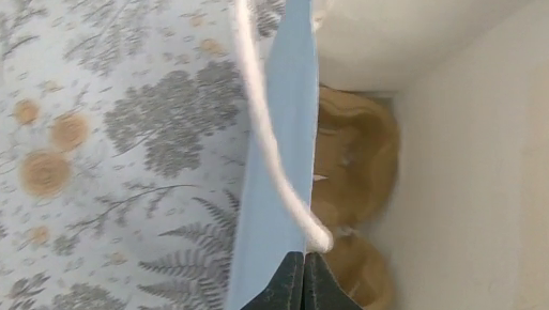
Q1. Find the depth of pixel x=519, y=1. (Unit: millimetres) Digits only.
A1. 214

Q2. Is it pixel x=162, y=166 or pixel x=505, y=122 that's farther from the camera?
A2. pixel x=162, y=166

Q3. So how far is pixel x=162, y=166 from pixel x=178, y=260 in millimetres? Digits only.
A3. 83

